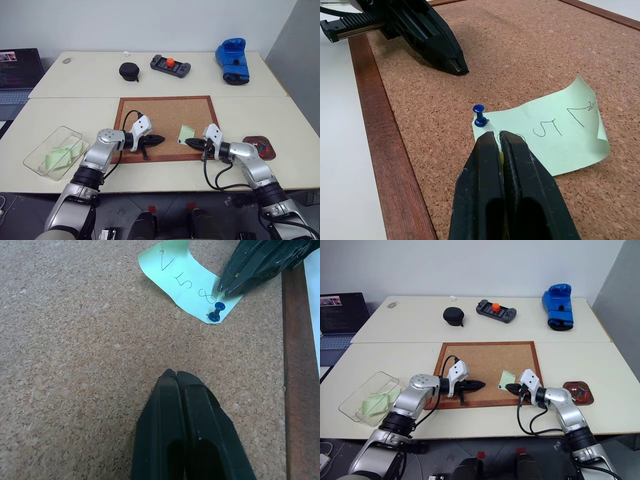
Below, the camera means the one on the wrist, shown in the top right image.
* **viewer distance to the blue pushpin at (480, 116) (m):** 0.12
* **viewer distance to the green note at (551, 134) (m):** 0.11
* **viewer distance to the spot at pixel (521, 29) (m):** 0.22
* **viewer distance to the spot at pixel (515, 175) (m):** 0.07
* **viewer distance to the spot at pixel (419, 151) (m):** 0.11
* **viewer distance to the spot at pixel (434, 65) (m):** 0.16
